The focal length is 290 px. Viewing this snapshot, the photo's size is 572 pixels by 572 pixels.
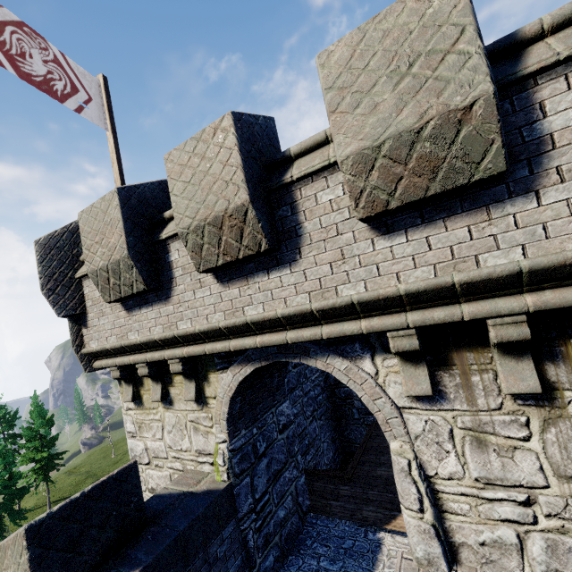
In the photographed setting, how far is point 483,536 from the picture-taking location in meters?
3.31

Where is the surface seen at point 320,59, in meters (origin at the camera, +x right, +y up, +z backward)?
(0.36, 2.38, -3.00)

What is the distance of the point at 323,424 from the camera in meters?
11.6

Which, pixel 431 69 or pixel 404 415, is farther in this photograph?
pixel 404 415

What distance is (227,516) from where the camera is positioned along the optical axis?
4.78m

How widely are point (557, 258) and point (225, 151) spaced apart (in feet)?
12.0

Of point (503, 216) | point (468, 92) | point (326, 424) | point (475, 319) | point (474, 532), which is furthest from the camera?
point (326, 424)

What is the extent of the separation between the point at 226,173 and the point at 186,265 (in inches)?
72.7

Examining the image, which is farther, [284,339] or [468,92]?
[284,339]

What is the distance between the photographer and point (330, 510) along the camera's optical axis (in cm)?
675

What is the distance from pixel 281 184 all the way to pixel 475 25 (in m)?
2.30

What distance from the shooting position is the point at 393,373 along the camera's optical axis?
3.72m

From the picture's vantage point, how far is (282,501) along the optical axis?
19.7 ft

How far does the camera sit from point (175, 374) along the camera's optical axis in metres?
5.79

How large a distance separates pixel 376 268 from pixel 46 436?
43.7 metres

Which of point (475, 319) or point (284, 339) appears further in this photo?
point (284, 339)

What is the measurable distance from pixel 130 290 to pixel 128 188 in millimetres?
1786

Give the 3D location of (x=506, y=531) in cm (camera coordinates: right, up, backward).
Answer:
(247, -275, -321)

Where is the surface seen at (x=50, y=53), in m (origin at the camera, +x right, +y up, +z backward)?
(-5.10, 5.05, -6.20)

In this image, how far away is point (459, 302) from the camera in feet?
9.95

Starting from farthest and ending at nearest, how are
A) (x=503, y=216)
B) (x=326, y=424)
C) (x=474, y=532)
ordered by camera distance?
(x=326, y=424), (x=474, y=532), (x=503, y=216)

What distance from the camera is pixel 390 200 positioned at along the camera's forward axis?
293 centimetres

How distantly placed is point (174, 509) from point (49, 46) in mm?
9539
